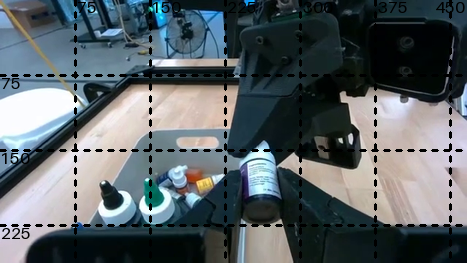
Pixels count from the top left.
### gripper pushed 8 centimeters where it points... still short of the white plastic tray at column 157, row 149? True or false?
true

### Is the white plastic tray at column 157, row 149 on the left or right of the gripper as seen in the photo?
left

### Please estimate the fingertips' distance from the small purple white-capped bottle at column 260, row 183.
1.3 centimeters

